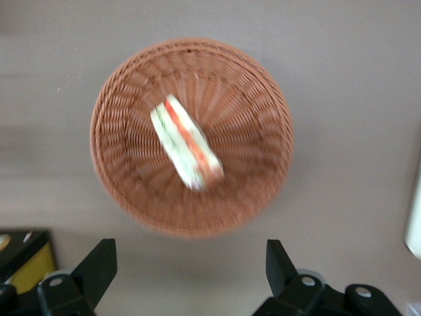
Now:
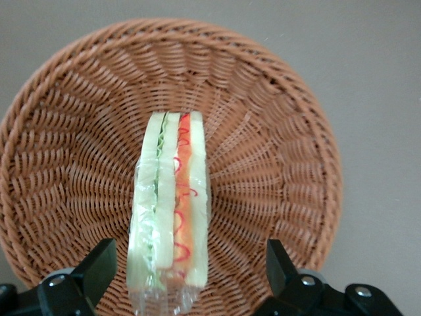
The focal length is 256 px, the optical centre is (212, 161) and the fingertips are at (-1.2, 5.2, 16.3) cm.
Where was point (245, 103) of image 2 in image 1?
[189, 69]
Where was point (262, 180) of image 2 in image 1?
[231, 101]
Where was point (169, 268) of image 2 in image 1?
[198, 165]
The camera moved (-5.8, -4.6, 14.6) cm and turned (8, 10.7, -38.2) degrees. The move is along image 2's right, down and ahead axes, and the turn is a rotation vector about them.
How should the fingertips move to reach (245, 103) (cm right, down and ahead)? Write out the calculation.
Same point in image 1: (189, 69)
Lens distortion: small
Corrected for the turn = (189, 69) rotated by (-8, -10.7, 38.2) degrees = (195, 95)
Disparity in x = 195 - 245 = -50 px
Pixels from centre = 195 - 212 = -17 px
Depth = (focal length · move right - pixels from centre · move ahead) / disparity = (256 · (-5.8) - (-17) · 14.6) / (-50) = (-1484.8 - (-248.2)) / (-50) = -1236.6 / (-50) = 24.7 cm
Right of the camera = (x - centre x) · depth / focal length = (245 - 212) · 24.7 / 256 = 3.2 cm
Down from the camera = (y - centre y) · depth / focal length = (103 - 161) · 24.7 / 256 = -5.6 cm
Offset = (right, down, depth) - fingertips = (3.2, -5.6, 24.7) - (-1.2, 5.2, 16.3) = (4.4, -10.8, 8.4) cm
Between the fingers? no
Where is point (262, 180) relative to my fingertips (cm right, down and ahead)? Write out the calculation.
Same point in image 1: (231, 101)
Lens distortion: small
Corrected for the turn = (231, 101) rotated by (-8, -10.7, 38.2) degrees = (207, 144)
Disparity in x = 207 - 262 = -55 px
Pixels from centre = 207 - 212 = -5 px
Depth = (focal length · move right - pixels from centre · move ahead) / disparity = (256 · (-5.8) - (-5) · 14.6) / (-55) = (-1484.8 - (-73)) / (-55) = -1411.8 / (-55) = 25.7 cm
Right of the camera = (x - centre x) · depth / focal length = (262 - 212) · 25.7 / 256 = 5.0 cm
Down from the camera = (y - centre y) · depth / focal length = (180 - 161) · 25.7 / 256 = 1.9 cm
Offset = (right, down, depth) - fingertips = (5.0, 1.9, 25.7) - (-1.2, 5.2, 16.3) = (6.2, -3.3, 9.4) cm
Between the fingers? no
